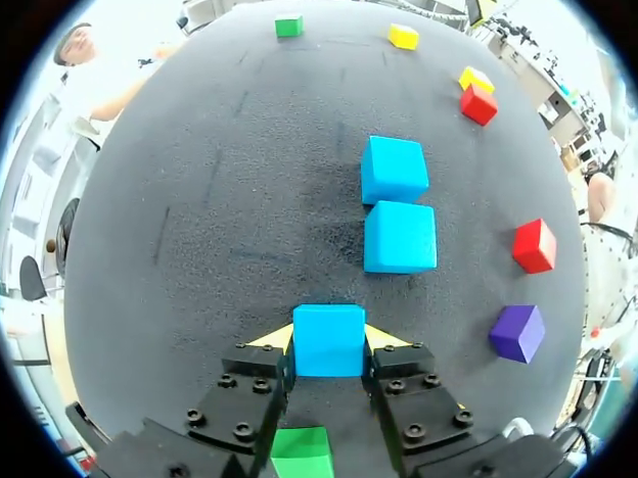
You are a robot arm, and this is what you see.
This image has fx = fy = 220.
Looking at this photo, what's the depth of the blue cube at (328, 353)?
roughly 83 millimeters
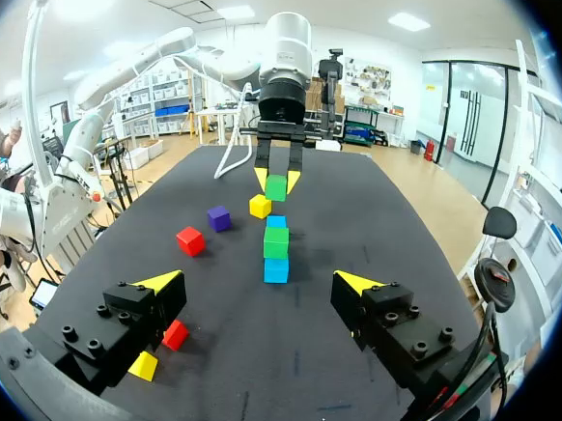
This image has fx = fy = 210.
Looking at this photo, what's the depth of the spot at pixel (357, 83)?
roughly 3590 millimeters
